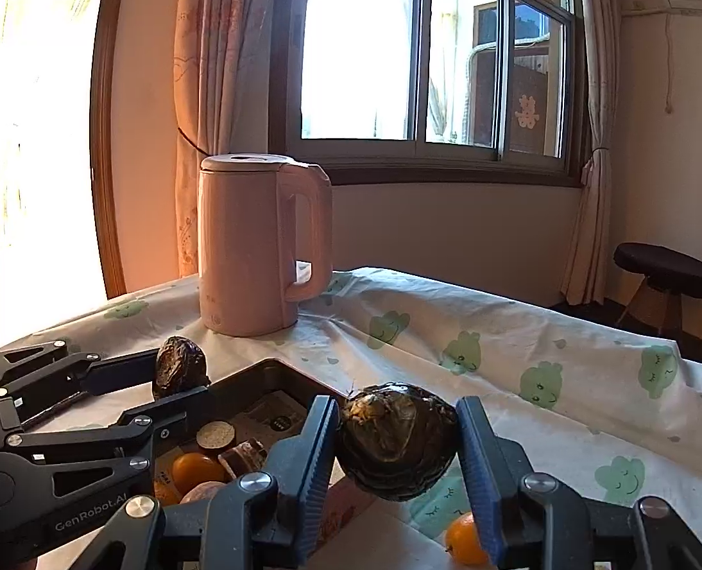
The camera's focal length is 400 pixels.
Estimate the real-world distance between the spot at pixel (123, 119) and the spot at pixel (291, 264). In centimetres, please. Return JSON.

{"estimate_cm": 82.8}

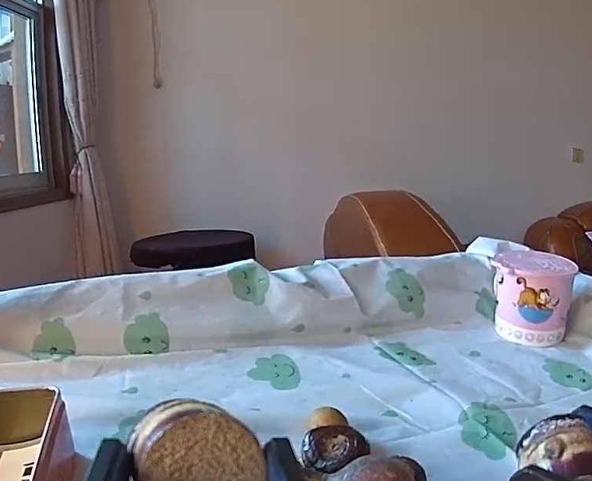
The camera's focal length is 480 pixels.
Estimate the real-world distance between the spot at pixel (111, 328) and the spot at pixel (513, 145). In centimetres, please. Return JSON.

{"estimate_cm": 270.7}

